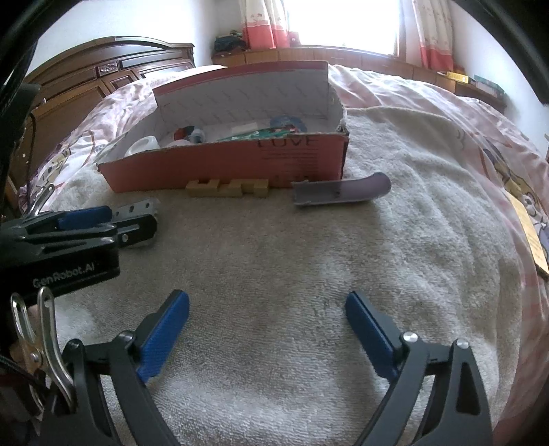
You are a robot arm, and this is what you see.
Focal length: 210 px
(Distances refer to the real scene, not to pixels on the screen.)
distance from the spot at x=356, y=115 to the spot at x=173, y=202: 28.9 cm
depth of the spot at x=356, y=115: 26.8 cm
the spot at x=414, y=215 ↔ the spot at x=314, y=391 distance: 14.7 cm
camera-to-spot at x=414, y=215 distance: 14.0 cm
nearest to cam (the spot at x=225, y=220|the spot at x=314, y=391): the spot at x=314, y=391
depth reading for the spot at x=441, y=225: 13.0 cm
